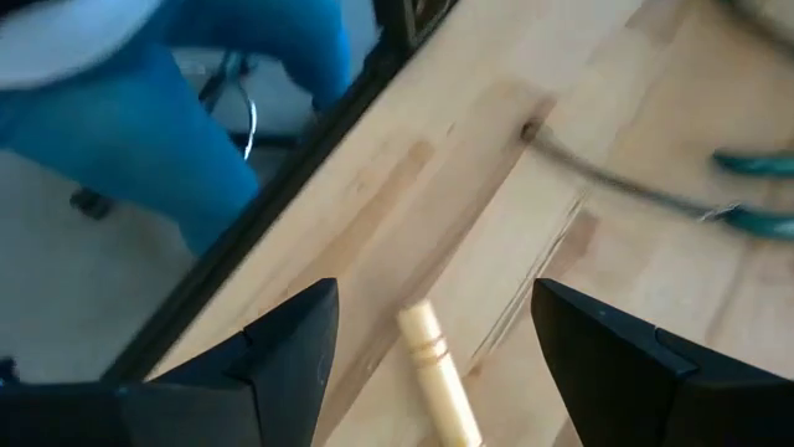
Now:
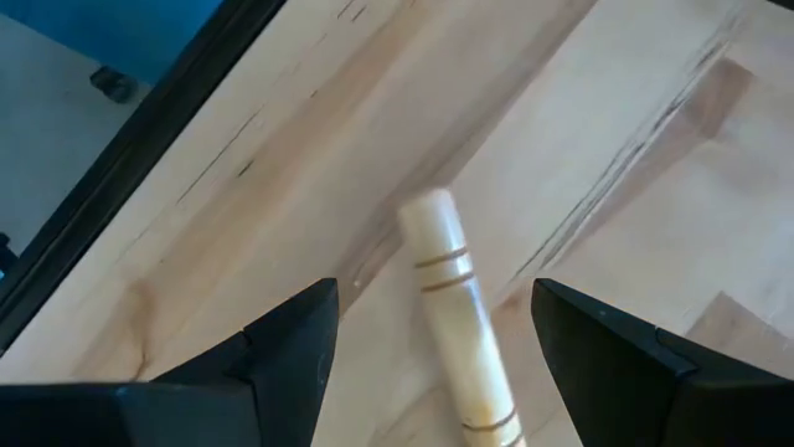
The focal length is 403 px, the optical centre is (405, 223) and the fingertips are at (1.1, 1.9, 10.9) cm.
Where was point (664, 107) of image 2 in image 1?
[553, 239]
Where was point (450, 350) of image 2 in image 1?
[438, 404]
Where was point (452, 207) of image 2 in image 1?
[431, 310]
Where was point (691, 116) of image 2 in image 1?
[570, 243]
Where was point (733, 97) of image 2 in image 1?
[591, 231]
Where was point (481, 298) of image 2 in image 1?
[455, 368]
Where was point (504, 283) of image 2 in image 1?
[467, 360]
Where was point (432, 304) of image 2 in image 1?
[423, 376]
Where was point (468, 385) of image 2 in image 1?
[450, 427]
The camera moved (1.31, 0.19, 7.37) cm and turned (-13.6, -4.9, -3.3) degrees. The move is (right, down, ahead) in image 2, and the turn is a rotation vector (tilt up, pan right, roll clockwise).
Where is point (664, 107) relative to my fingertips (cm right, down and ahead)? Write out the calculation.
Same point in image 1: (553, 239)
Lens distortion: small
Corrected for the turn = (553, 239) rotated by (13.6, 4.9, 3.3) degrees = (598, 151)
Shift in x = 598 − 664 = -66 px
Pixels from centre = 598 − 405 = 193 px
Depth = (focal length × move right − pixels from centre × move ahead) ÷ shift = (403 × 1.31 − 193 × 7.37) ÷ (-66) = (527.93 − 1422.41) ÷ (-66) = -894.48 ÷ (-66) = 13.6 cm
Right of the camera = (x − centre x) × depth ÷ focal length = (664 − 405) × 13.6 ÷ 403 = 8.7 cm
Down from the camera = (y − centre y) × depth ÷ focal length = (107 − 223) × 13.6 ÷ 403 = -3.9 cm
Offset = (right, down, depth) − fingertips = (8.7, -3.9, 13.6) − (1.1, 1.9, 10.9) = (7.6, -5.8, 2.7) cm
Between the fingers? no
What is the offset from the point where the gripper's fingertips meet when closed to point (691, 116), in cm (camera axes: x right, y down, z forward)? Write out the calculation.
Same point in image 1: (570, 243)
Lens distortion: small
Corrected for the turn = (570, 243) rotated by (13.6, 4.9, 3.3) degrees = (616, 156)
Shift in x = 616 − 691 = -75 px
Pixels from centre = 616 − 405 = 211 px
Depth = (focal length × move right − pixels from centre × move ahead) ÷ shift = (403 × 1.31 − 211 × 7.37) ÷ (-75) = (527.93 − 1555.07) ÷ (-75) = -1027.14 ÷ (-75) = 13.7 cm
Right of the camera = (x − centre x) × depth ÷ focal length = (691 − 405) × 13.7 ÷ 403 = 9.7 cm
Down from the camera = (y − centre y) × depth ÷ focal length = (116 − 223) × 13.7 ÷ 403 = -3.6 cm
Offset = (right, down, depth) − fingertips = (9.7, -3.6, 13.7) − (1.1, 1.9, 10.9) = (8.6, -5.5, 2.8) cm
Between the fingers? no
